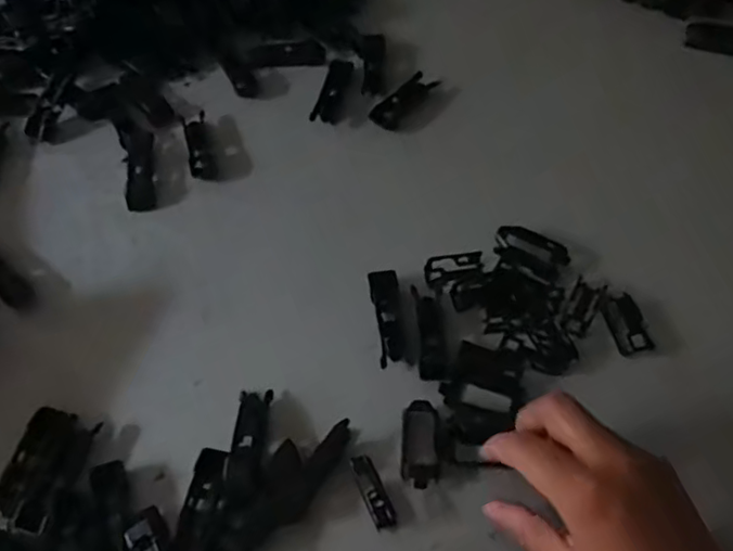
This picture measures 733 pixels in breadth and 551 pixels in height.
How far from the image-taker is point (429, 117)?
0.537 metres

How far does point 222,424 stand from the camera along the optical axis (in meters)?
0.420

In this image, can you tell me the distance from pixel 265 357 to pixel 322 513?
0.350 feet

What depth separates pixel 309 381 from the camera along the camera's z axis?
43.1 centimetres

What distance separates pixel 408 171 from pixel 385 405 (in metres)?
0.181

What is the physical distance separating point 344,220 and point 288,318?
0.267 feet

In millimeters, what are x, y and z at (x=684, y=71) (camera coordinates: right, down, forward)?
(283, -182, 617)

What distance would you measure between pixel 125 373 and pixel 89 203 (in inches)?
5.61

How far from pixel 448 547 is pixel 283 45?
1.377 ft

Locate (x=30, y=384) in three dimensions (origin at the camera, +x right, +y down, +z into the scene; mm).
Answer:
(-208, 68, 431)

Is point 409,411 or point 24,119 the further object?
point 24,119

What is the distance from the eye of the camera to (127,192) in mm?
511

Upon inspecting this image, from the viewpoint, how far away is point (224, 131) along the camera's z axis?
0.541 m

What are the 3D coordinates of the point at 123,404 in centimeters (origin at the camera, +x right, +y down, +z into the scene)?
(-14.9, 7.9, 42.7)

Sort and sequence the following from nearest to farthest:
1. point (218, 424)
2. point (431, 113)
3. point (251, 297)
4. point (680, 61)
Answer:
point (218, 424)
point (251, 297)
point (431, 113)
point (680, 61)

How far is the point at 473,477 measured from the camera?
395 mm

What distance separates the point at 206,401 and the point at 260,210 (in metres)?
0.146

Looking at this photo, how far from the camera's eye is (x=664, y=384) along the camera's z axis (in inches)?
16.72

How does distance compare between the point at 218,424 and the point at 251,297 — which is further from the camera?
the point at 251,297

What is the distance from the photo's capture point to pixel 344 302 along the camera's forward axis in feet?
1.493

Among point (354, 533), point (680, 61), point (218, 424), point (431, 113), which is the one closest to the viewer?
point (354, 533)

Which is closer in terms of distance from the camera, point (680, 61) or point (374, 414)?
point (374, 414)

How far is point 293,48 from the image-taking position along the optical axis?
0.589 metres
